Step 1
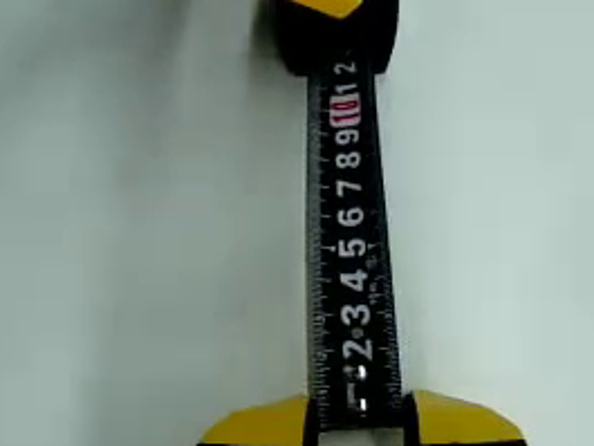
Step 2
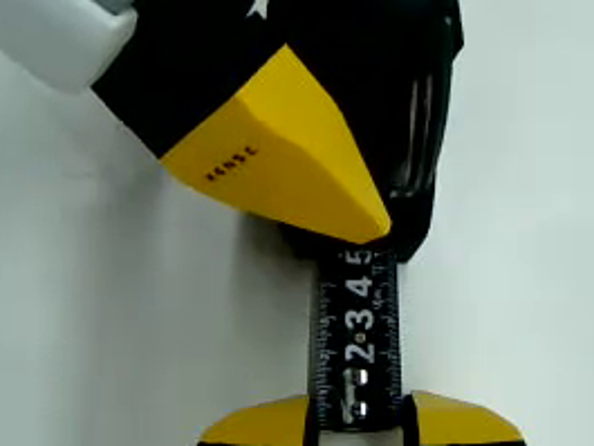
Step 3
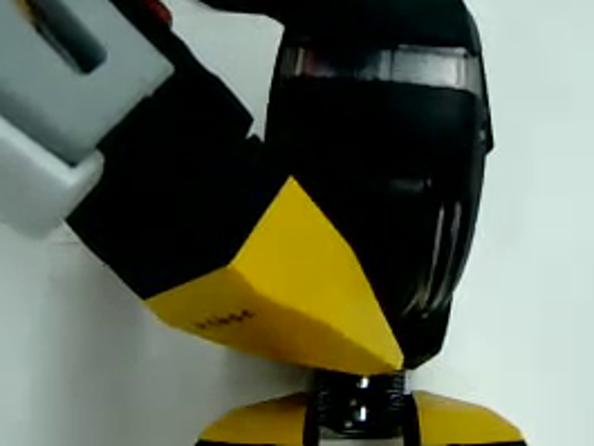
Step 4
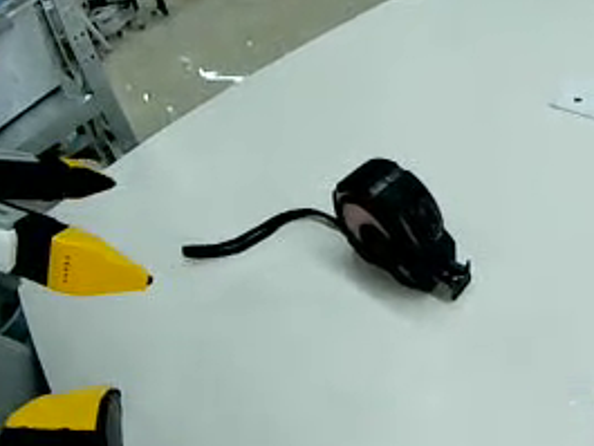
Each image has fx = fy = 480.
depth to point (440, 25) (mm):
702
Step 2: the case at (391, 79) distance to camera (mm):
96
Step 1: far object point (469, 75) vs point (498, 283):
point (469, 75)
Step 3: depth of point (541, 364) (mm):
129
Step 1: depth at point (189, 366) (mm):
145
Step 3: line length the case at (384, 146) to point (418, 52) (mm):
20
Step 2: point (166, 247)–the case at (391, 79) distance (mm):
101
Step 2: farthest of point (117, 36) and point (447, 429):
point (447, 429)
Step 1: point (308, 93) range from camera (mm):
164
